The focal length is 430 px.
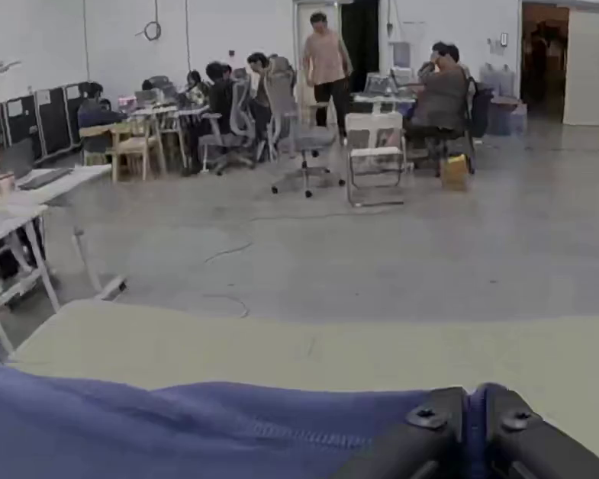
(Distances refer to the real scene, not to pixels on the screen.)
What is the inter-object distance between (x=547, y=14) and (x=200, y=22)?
5669mm

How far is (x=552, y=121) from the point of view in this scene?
5.86 meters

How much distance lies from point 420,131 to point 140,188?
318.8 cm

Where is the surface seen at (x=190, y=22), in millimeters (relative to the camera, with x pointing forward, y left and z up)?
(6904, 2120, 3547)

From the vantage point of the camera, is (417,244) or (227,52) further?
(227,52)

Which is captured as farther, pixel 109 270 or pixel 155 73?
pixel 155 73

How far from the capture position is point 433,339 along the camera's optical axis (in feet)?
3.56

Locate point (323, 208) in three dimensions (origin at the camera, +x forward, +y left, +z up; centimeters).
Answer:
(354.4, -18.8, 24.8)

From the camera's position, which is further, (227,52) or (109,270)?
(227,52)

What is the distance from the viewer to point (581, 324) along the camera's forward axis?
99.2cm

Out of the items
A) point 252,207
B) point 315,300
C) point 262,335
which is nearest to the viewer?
point 262,335

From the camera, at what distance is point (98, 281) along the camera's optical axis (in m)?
2.48

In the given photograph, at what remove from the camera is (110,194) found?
4861mm

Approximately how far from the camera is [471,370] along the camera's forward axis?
0.95m

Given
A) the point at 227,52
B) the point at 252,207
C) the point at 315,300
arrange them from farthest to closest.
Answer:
the point at 227,52 > the point at 252,207 > the point at 315,300

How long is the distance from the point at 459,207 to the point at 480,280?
3.785 feet

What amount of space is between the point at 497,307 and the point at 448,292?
0.954 ft

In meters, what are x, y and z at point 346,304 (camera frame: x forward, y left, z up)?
(2.227, -0.234, -0.334)

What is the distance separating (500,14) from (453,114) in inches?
122.55

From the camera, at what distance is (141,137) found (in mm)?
5220

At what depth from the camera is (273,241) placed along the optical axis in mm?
3088

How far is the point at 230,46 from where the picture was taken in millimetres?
6867

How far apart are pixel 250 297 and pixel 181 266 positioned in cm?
72.4
